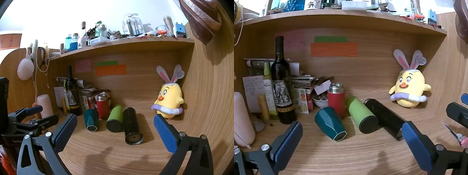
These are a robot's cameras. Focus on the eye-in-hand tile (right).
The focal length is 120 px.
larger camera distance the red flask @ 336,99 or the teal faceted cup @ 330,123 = red flask
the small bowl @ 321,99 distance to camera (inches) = 18
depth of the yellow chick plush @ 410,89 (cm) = 47
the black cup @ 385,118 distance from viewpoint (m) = 0.35
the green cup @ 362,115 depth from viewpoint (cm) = 35
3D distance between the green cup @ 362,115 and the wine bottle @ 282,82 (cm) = 27
